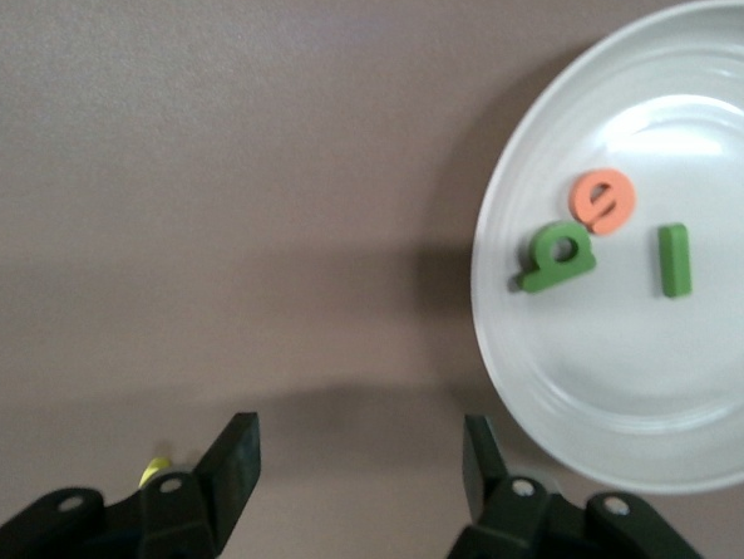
What's the straight-line gap from fingertip to the beige plate at (694, 395)? Tell me briefly.
=> It measures 16.3cm.
